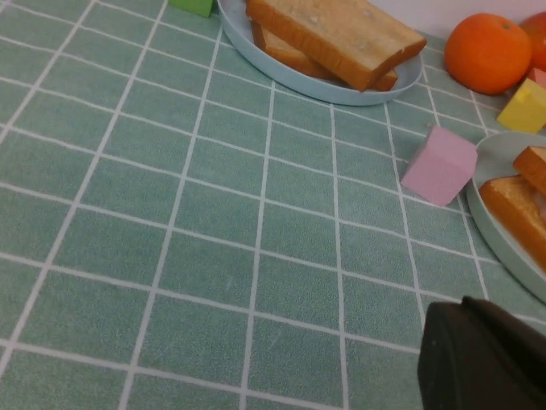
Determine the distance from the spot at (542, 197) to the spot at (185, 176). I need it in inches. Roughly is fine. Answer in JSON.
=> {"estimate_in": 9}
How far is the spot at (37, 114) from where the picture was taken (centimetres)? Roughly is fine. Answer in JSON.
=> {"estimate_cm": 28}
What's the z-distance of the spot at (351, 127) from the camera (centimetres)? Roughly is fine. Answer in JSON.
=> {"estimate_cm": 38}
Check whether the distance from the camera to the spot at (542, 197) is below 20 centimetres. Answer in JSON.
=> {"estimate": false}
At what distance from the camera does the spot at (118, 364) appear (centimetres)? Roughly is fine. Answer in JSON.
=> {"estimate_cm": 20}
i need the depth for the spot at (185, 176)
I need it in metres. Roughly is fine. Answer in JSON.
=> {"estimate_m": 0.29}
